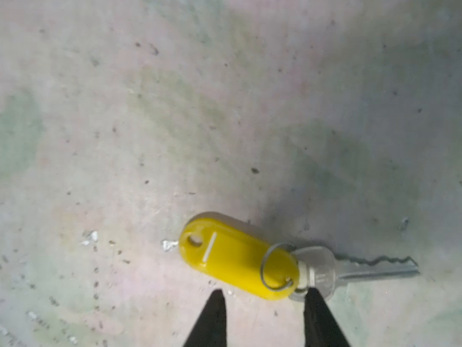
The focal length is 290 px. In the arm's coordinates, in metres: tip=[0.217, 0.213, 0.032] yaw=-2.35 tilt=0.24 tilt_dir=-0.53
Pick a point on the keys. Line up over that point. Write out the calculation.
Keys: pixel (235, 257)
Going straight down, the gripper lands at: (260, 276)
Gap right in the picture ≈ -0.010 m
Gap up in the picture ≈ 0.006 m
Picture right, in the arm's axes = (cos(yaw), sin(yaw)) = (cos(-2.35), sin(-2.35)) = (-0.703, -0.711)
Picture up, in the arm's axes = (-sin(yaw), cos(yaw)) = (0.711, -0.703)
Move = gap right × picture right + gap up × picture up = -0.010 × (-0.703, -0.711) + 0.006 × (0.711, -0.703) = (0.011, 0.003) m
Target = tip + move = (0.217, 0.213) + (0.011, 0.003) = (0.228, 0.216) m
Distance to move = √(0.011² + 0.003²) = 0.011 m
Lined up before the move (within 0.02 m)? 0.011 < 0.02, so yes
